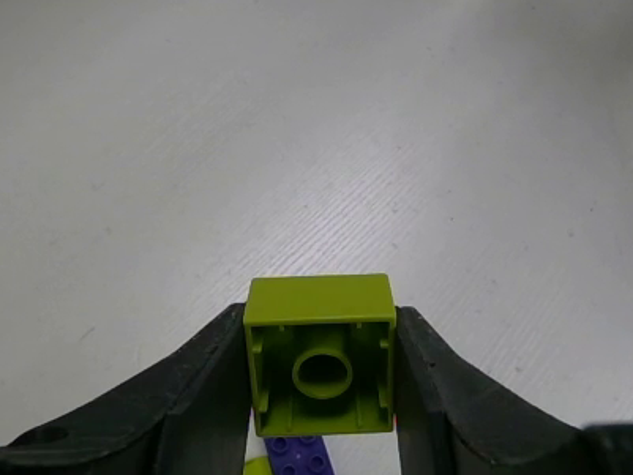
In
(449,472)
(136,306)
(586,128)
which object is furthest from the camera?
(586,128)

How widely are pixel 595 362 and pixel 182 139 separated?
1.009 feet

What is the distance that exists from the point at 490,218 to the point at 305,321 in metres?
0.313

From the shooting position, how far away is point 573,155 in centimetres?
43.9

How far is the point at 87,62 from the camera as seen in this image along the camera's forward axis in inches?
17.79

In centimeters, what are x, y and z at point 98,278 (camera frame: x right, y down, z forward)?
(-13.3, 2.5, 38.4)

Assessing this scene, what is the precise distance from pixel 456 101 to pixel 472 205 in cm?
8.7

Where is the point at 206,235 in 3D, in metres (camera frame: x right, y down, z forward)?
(-0.070, -0.001, 0.399)

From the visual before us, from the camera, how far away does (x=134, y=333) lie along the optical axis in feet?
1.215

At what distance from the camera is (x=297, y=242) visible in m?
0.400

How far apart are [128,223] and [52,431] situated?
33.7 cm

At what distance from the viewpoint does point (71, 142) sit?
1.389 ft

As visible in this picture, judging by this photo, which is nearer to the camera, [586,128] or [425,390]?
[425,390]

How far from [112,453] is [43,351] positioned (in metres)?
0.334

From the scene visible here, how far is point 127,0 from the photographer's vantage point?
478 millimetres

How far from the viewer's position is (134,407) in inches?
3.38

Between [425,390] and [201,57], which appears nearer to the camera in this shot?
[425,390]

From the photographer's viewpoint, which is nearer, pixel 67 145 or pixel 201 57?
pixel 67 145

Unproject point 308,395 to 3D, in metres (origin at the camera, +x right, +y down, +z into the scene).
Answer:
(-0.002, 0.034, 0.134)

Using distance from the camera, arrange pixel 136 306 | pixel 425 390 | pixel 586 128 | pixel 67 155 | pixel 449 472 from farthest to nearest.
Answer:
pixel 586 128 → pixel 67 155 → pixel 136 306 → pixel 425 390 → pixel 449 472

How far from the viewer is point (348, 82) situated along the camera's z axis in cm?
45.6

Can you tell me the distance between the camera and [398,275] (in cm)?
39.4

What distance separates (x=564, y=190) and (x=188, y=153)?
0.858ft
